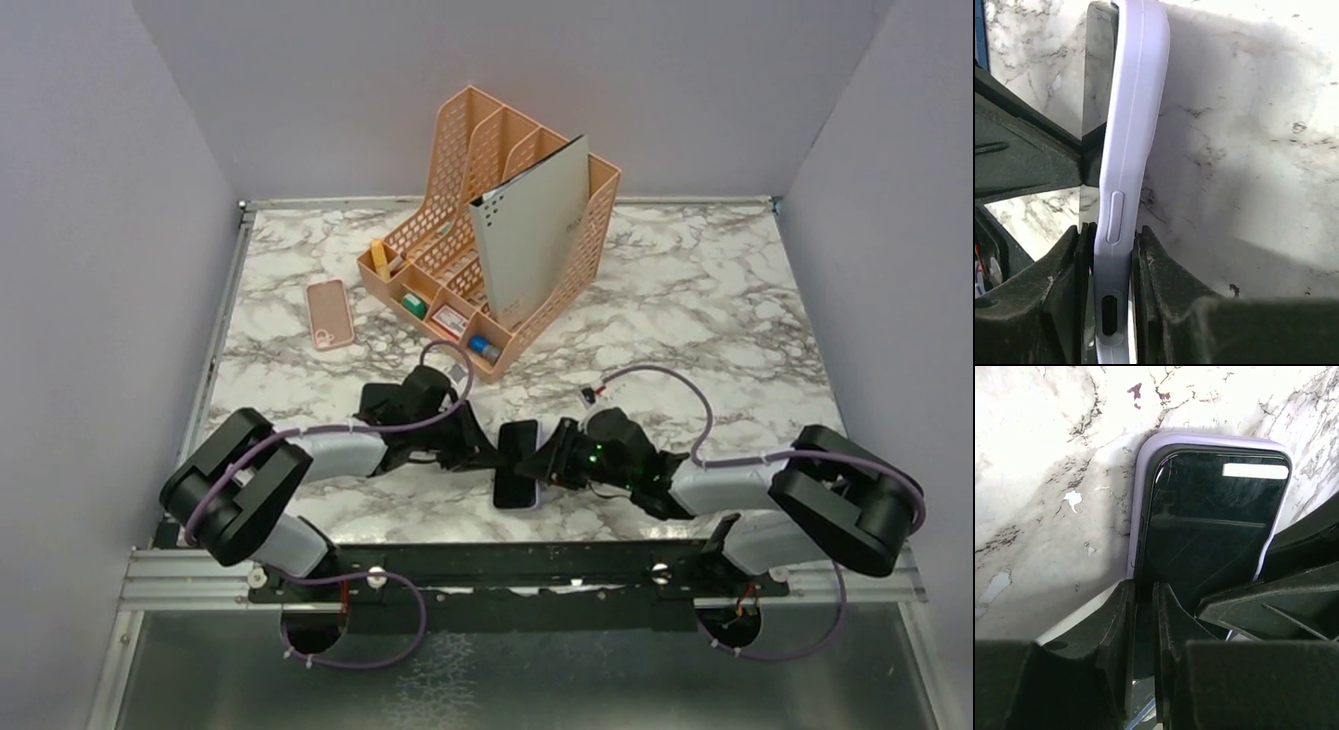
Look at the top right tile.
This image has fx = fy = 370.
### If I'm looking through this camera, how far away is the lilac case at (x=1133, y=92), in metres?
0.09 metres

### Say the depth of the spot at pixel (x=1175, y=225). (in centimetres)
16 centimetres

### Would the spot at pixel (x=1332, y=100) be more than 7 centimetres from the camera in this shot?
yes

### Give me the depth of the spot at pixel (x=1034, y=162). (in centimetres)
15 centimetres

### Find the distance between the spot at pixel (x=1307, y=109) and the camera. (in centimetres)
11 centimetres

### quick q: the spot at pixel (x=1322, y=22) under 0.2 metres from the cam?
yes

